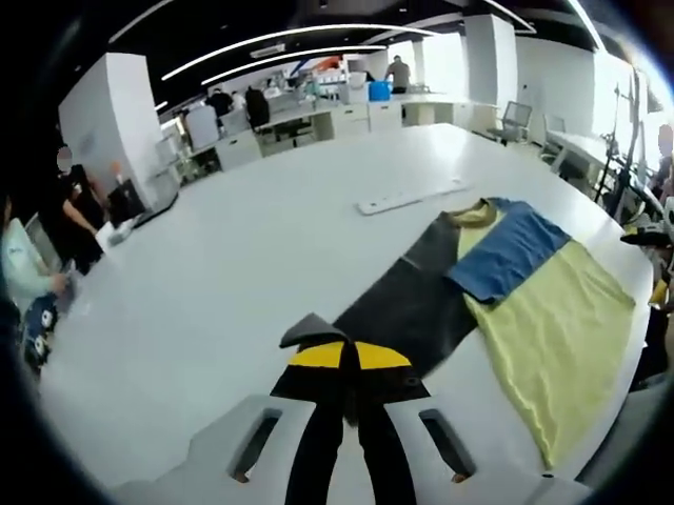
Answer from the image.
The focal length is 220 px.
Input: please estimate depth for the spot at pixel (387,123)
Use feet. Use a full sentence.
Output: The scene depth at the spot at pixel (387,123) is 7.2 ft.
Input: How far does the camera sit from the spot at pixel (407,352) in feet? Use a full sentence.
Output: The camera sees the spot at pixel (407,352) at a depth of 0.7 ft.
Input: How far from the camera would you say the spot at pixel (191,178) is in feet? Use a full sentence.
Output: The scene depth at the spot at pixel (191,178) is 6.9 ft.
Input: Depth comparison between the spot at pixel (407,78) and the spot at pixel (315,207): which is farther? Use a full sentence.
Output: Between the spot at pixel (407,78) and the spot at pixel (315,207), the greater distance from the camera belongs to the spot at pixel (407,78).
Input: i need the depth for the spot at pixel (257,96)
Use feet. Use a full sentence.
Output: The distance from the camera to the spot at pixel (257,96) is 5.4 ft.
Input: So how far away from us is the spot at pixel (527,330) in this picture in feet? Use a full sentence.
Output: The camera sees the spot at pixel (527,330) at a depth of 0.7 ft.
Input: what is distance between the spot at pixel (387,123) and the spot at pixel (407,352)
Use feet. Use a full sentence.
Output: The direct distance between the spot at pixel (387,123) and the spot at pixel (407,352) works out to 8.2 ft.
